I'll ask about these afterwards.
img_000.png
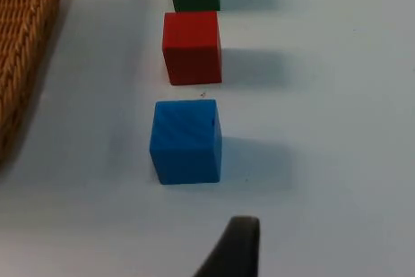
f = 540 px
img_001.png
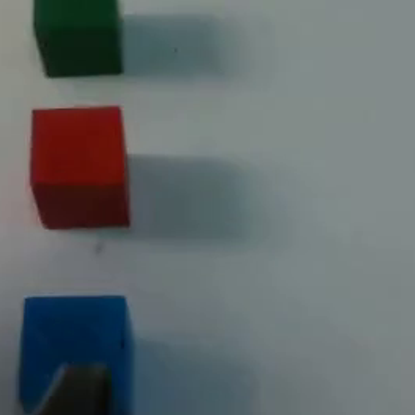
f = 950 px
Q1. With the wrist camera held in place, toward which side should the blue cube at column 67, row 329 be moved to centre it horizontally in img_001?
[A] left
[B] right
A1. B

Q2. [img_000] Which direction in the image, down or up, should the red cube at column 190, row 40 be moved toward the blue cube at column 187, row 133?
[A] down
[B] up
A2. A

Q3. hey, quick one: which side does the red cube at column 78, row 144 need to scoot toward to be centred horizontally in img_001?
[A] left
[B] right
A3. B

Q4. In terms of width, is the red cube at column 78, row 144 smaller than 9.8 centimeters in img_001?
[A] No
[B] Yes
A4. B

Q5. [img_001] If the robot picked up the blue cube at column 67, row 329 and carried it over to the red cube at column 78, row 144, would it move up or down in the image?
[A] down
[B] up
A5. B

